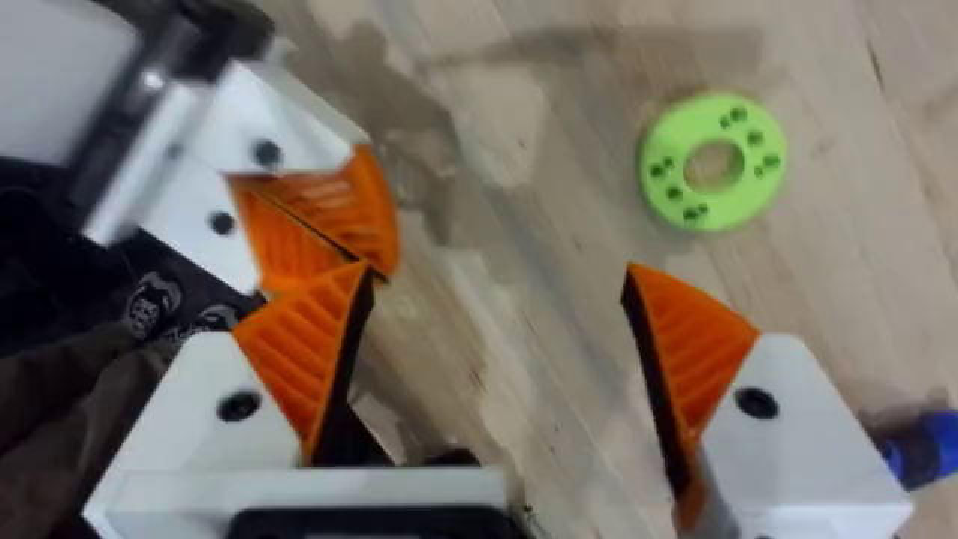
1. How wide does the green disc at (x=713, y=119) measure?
9.0 cm.
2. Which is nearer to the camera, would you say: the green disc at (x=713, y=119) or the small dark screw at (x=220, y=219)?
The small dark screw.
